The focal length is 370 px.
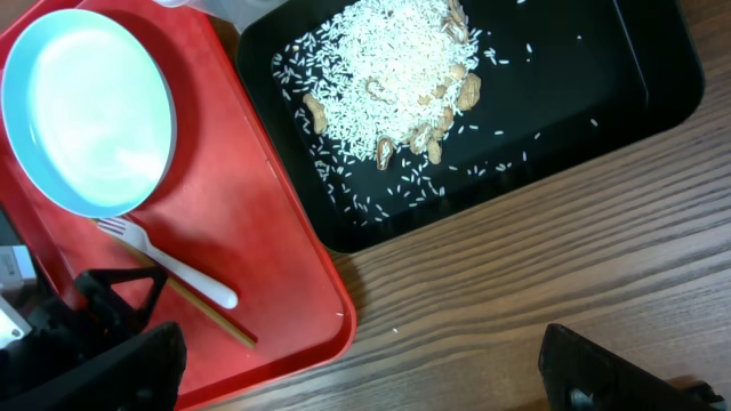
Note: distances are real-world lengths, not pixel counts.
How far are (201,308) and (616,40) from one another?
1.367 ft

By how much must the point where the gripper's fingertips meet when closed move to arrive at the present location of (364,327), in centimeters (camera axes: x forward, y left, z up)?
(24.5, -0.3, -7.8)

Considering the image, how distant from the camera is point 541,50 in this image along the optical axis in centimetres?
26.7

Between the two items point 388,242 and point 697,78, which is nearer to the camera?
point 697,78

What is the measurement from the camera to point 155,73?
309 mm

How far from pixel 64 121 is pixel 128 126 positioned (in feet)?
0.23

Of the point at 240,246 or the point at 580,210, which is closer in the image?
the point at 580,210

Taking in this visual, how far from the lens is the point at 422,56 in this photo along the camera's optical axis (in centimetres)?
28.2

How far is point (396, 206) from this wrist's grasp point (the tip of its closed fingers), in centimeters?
22.1

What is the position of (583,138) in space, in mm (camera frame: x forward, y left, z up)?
(272, -164, 49)

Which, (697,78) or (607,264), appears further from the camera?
(607,264)

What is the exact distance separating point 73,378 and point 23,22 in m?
0.43

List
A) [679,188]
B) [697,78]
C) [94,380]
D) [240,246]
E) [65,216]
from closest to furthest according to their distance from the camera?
1. [94,380]
2. [697,78]
3. [679,188]
4. [240,246]
5. [65,216]

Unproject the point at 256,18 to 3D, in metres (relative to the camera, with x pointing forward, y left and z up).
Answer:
(0.289, 0.083, 0.146)

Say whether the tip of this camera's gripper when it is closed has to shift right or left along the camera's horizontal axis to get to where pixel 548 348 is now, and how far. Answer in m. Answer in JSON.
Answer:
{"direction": "right", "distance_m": 0.046}

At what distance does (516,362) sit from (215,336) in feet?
0.94

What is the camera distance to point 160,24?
325mm

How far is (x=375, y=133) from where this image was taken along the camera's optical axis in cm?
30.1

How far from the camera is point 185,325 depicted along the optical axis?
38.0 centimetres

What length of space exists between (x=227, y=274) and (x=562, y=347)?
32.6cm

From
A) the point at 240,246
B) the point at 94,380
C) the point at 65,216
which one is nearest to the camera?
the point at 94,380

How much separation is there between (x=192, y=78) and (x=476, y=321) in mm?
328

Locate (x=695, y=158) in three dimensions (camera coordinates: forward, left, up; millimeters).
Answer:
(261, -237, 33)

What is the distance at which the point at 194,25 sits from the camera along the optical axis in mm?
319

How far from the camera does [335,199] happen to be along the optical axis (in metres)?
0.32

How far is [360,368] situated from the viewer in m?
0.35

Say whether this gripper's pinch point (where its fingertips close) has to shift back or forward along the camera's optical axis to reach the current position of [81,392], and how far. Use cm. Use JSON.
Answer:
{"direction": "back", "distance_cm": 3.4}
